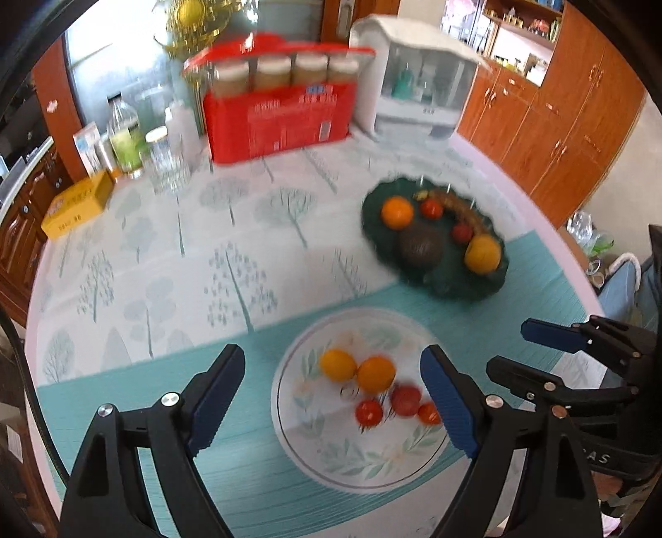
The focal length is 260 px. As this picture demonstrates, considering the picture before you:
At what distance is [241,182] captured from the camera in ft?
1.284

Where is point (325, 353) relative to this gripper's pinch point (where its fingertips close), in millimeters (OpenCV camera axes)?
(-3, 36, 109)

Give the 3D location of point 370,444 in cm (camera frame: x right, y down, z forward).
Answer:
(4.1, 16.3, 21.4)

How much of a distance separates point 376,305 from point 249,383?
6.60 inches

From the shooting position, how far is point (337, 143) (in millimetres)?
485

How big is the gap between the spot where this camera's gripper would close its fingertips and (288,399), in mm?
137

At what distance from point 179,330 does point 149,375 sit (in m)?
0.066

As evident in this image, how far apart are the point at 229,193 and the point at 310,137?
0.197 m

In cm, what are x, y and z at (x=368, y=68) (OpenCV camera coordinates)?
(8.0, -42.8, 37.9)

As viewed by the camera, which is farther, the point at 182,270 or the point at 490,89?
the point at 490,89

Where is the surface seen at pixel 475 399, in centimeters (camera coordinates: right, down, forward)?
(5.1, 4.2, 7.1)

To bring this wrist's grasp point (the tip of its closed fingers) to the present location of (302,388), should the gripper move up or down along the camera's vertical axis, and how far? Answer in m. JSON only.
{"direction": "down", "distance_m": 0.074}

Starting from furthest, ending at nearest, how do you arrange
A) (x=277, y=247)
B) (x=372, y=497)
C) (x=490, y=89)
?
(x=490, y=89) > (x=277, y=247) > (x=372, y=497)

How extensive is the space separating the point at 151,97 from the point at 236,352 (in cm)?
55.7

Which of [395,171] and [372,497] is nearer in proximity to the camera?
[372,497]

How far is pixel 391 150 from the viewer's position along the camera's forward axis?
49.4cm

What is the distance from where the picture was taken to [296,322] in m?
0.276

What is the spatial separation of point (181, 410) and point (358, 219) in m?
0.342

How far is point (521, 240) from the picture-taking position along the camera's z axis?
15.64 inches

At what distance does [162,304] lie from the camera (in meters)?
0.266

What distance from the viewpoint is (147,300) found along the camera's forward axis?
0.266m

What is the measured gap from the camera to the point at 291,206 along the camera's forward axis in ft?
1.207

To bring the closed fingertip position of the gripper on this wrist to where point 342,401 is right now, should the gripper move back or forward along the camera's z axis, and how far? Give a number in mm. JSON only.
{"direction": "forward", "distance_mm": 105}

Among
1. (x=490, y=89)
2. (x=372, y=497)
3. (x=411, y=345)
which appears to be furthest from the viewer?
(x=490, y=89)

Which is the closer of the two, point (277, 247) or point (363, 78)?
point (277, 247)

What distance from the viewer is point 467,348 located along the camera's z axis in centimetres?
27.6

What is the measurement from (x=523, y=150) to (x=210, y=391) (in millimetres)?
2131
